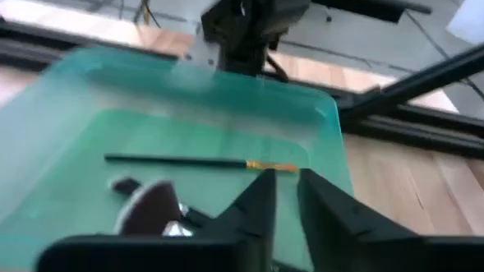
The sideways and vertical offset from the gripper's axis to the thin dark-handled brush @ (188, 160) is 8 centimetres to the left and 6 centimetres down.
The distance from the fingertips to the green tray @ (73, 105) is 26 centimetres.
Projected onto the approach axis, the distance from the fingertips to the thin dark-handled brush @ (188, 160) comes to 14 centimetres.
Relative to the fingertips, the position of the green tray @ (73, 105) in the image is higher.
